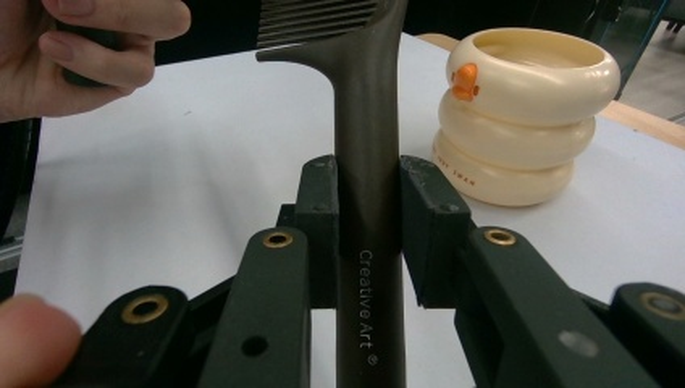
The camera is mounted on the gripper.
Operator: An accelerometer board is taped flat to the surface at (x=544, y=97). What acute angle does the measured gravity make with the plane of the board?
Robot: 6 degrees
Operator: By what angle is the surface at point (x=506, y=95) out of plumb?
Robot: 1 degree
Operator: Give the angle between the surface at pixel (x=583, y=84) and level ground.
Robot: 58 degrees
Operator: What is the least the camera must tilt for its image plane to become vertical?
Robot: 41 degrees
